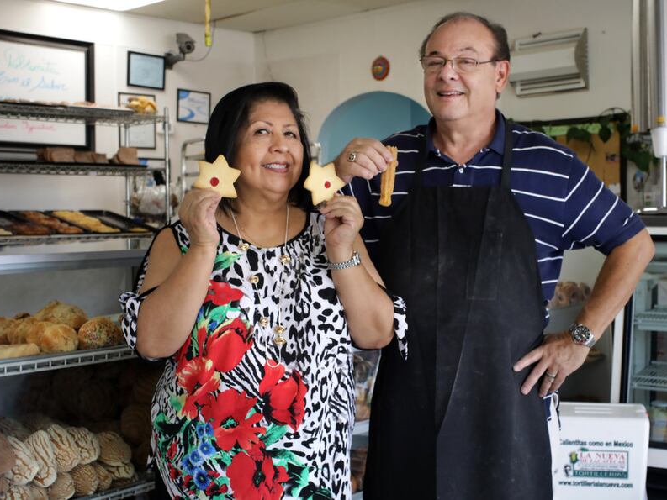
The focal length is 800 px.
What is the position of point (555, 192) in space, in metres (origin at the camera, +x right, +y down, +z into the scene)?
(0.56, -0.15, 2.03)

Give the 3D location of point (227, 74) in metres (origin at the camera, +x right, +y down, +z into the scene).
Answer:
(-1.10, -1.82, 8.29)

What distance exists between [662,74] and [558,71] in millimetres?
2191

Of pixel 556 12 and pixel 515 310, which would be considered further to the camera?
pixel 556 12

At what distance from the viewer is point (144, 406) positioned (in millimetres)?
2283

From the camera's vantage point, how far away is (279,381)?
1650 millimetres

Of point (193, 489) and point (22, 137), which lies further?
point (22, 137)

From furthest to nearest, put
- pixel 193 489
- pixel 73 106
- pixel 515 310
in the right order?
pixel 73 106, pixel 515 310, pixel 193 489

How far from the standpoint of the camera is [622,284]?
2112 millimetres

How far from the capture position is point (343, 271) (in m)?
1.68

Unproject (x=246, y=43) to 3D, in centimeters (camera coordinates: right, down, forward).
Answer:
(-93, -220, 851)

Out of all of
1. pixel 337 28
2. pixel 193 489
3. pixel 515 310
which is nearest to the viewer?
pixel 193 489

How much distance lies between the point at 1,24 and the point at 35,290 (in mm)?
5054

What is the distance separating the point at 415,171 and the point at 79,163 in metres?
3.64

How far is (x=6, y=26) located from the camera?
6.55m

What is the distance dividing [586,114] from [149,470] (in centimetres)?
478

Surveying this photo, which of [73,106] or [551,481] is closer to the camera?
[551,481]

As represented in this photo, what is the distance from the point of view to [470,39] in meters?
2.05

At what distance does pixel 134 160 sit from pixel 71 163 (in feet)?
1.35

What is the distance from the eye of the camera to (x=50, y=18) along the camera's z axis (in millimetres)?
6821

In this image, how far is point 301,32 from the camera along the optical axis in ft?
26.7

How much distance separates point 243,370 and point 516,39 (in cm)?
537

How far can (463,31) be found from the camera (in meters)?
2.06
